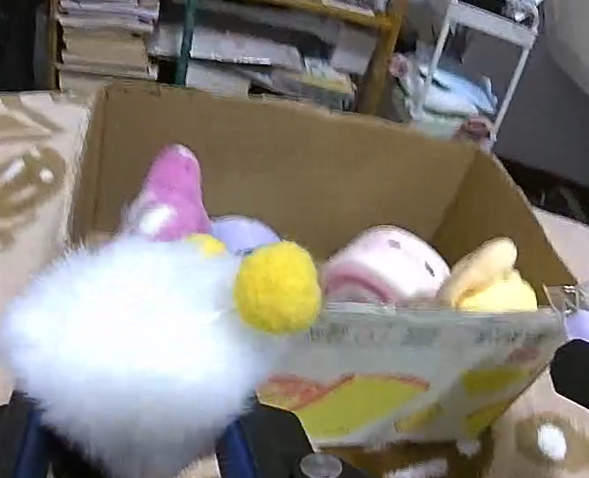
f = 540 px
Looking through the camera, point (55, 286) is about 98 mm away.
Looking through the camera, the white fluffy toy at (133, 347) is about 90 mm away.
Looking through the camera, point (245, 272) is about 98 mm away.
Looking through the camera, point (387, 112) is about 1116 mm away.
